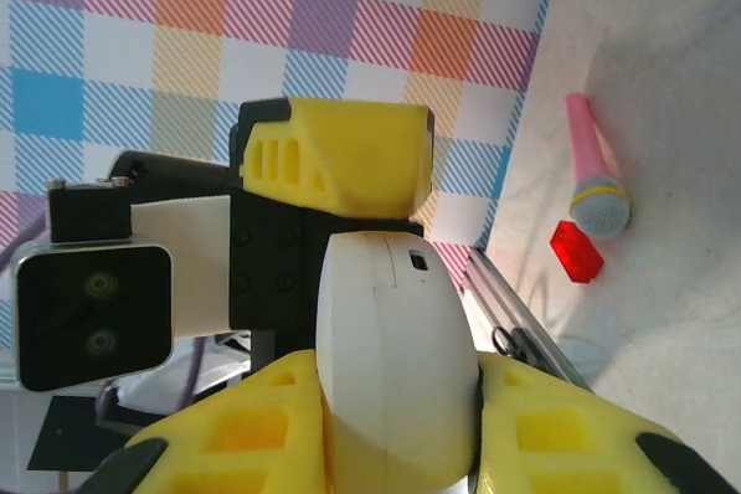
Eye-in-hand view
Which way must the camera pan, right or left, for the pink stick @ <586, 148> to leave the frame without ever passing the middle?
Left.
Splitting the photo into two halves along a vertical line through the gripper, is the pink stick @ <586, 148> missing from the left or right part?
Left.
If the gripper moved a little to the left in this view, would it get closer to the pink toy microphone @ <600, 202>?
No.
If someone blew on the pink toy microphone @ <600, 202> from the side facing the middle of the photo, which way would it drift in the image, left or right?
Right.
